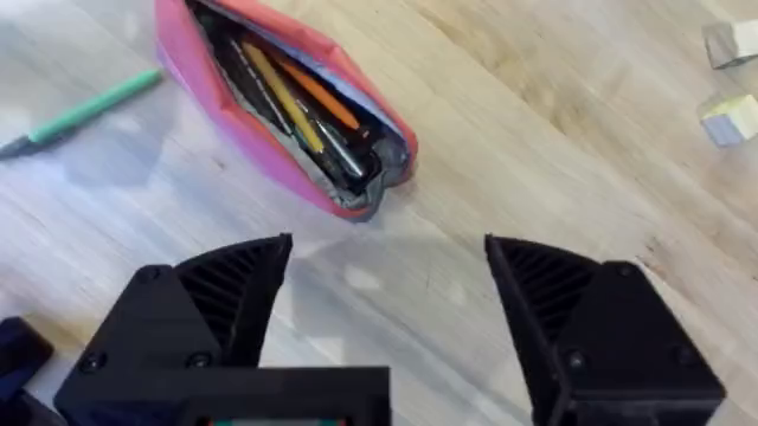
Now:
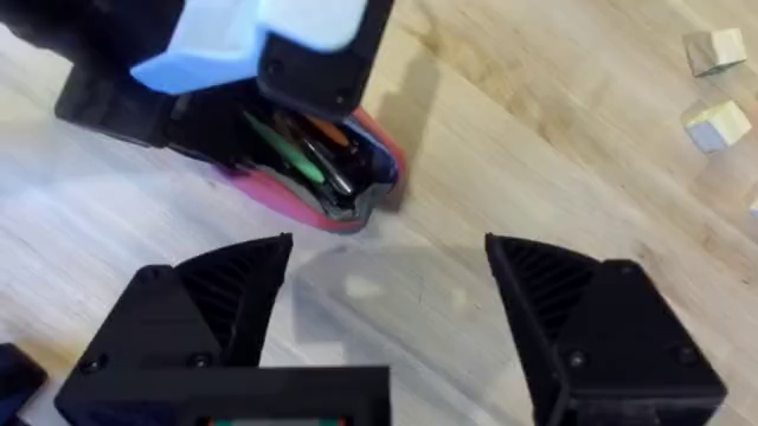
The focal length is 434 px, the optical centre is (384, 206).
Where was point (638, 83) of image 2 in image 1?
[656, 74]
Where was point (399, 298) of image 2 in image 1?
[407, 284]
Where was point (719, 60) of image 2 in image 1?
[739, 53]
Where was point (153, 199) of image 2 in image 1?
[162, 178]
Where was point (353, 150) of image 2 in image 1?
[364, 134]
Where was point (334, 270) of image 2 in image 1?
[342, 254]
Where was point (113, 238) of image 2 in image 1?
[121, 216]
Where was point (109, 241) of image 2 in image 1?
[117, 219]
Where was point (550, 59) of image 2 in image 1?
[566, 47]
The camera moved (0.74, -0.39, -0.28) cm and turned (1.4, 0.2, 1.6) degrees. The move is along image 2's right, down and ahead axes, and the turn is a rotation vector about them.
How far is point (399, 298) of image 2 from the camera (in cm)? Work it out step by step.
In image 1: (407, 284)
Lens distortion: small
With the camera's turn undone = (407, 284) rotated by (-1.4, -0.2, -1.6) degrees = (408, 294)
Shift in x = 408 − 399 = 9 px, too small to triangulate
Depth ≈ 37.8 cm
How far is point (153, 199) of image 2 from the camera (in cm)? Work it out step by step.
In image 1: (162, 178)
Lens distortion: small
With the camera's turn undone = (162, 178) rotated by (-1.4, -0.2, -1.6) degrees = (160, 195)
Shift in x = 160 − 153 = 7 px, too small to triangulate
Depth ≈ 36.6 cm
